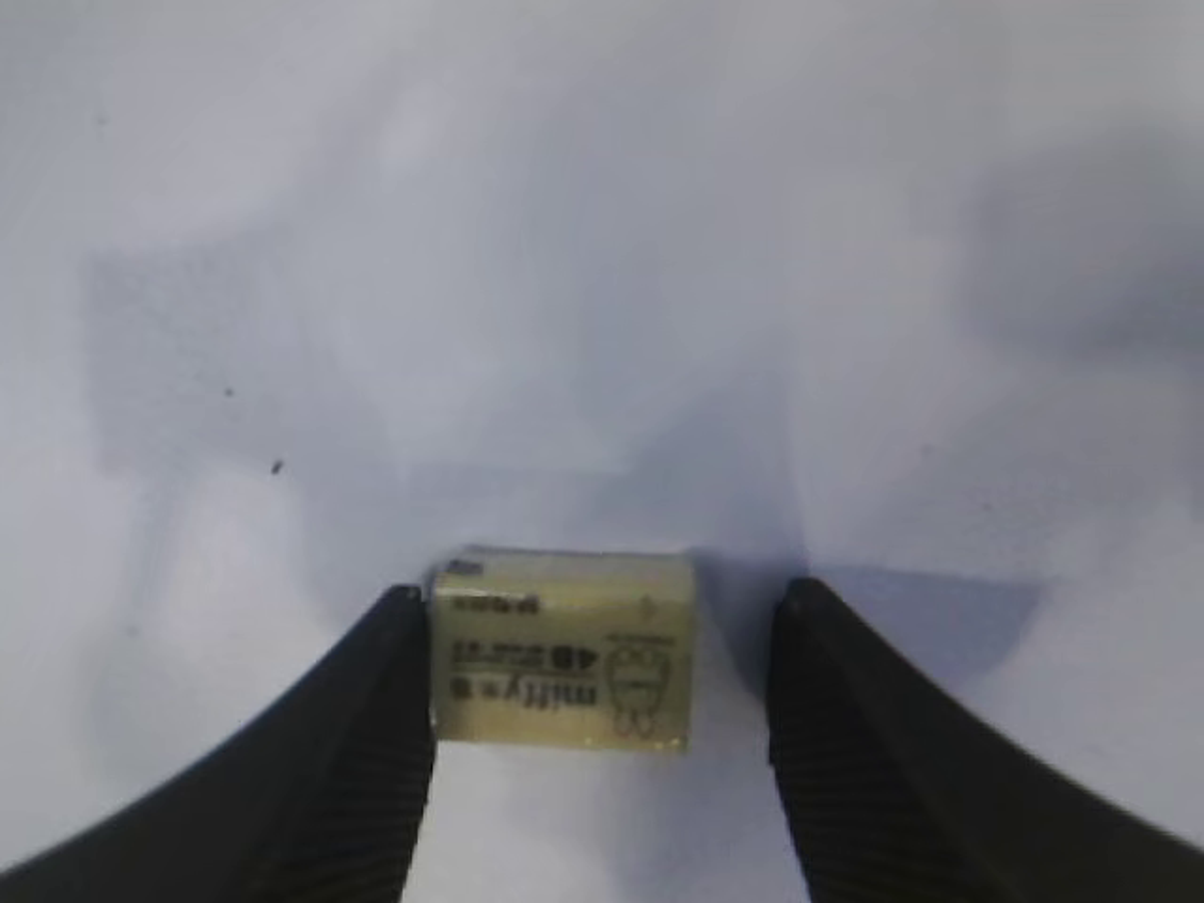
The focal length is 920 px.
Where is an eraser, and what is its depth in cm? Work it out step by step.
Location: (559, 674)
Edge pixels: (557, 746), (563, 552)
Size in pixels = sqrt((563 - 557)^2 + (746 - 552)^2) = 194 px
Physical size ≈ 2.4 cm
Distance from the camera = focal length * physical size / size in pixels = 920 * 2.4 / 194 = 11.4 cm
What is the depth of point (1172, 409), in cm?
11.3
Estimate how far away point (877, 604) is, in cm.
12.1
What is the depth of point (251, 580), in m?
0.126
